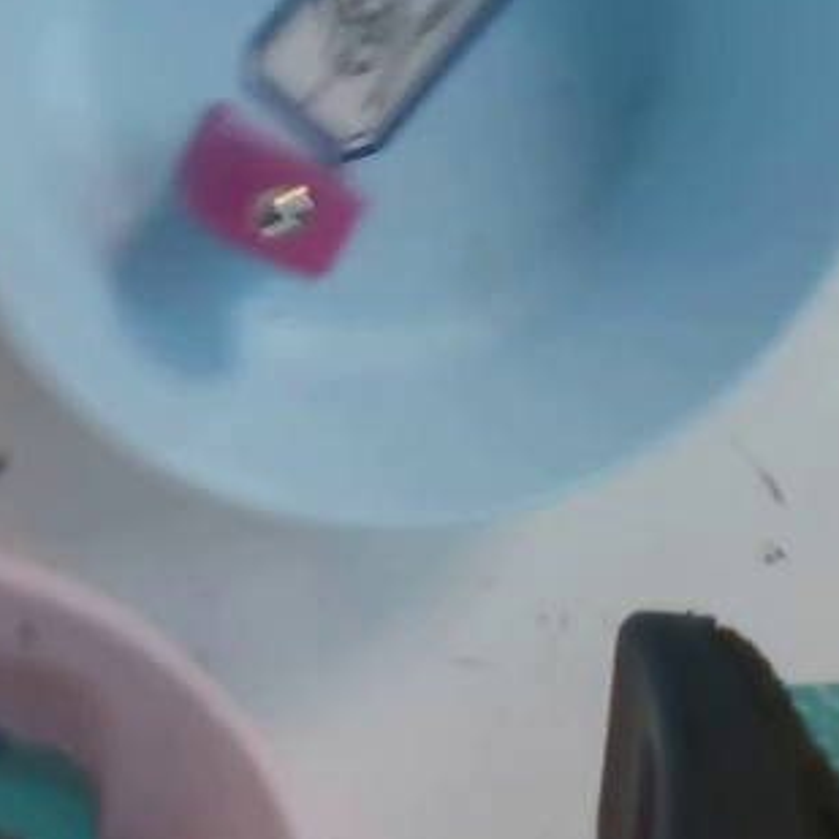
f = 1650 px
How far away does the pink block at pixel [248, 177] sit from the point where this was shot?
I'd estimate 22.5 centimetres.
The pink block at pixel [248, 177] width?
1.5 centimetres wide.
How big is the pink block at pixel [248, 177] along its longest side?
Around 2.5 centimetres, longest side.
